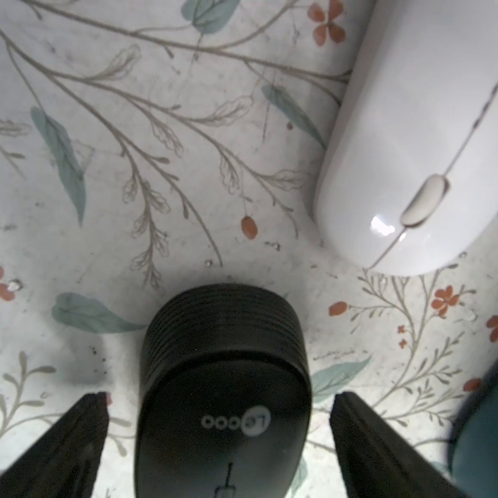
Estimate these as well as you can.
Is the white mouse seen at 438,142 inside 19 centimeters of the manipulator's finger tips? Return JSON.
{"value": true}

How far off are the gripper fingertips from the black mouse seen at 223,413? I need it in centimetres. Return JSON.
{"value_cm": 1.7}

